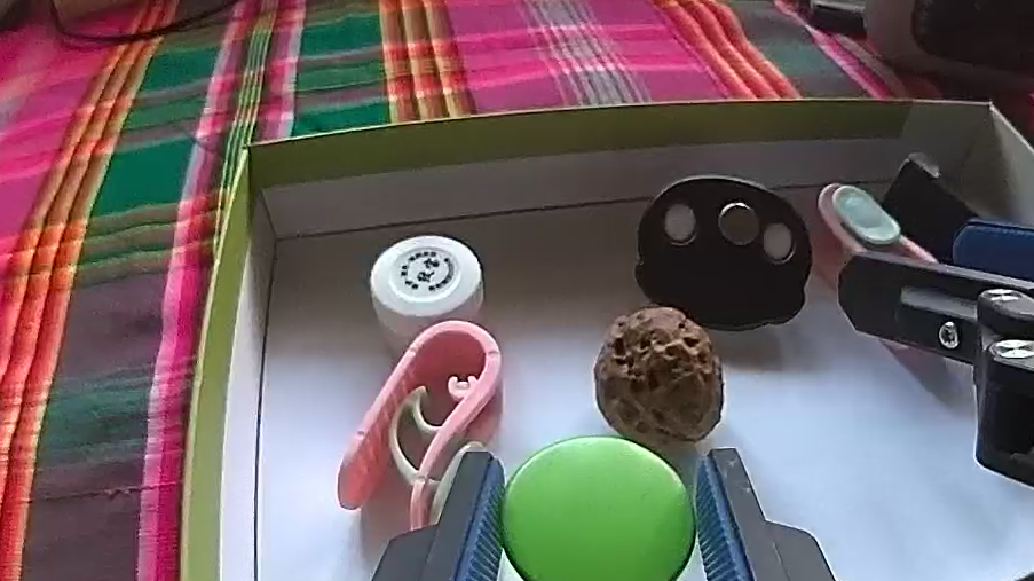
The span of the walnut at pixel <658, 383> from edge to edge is 2.7 centimetres.
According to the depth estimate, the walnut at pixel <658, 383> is 14.3 centimetres from the camera.
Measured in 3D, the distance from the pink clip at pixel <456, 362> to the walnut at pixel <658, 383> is 4.5 centimetres.
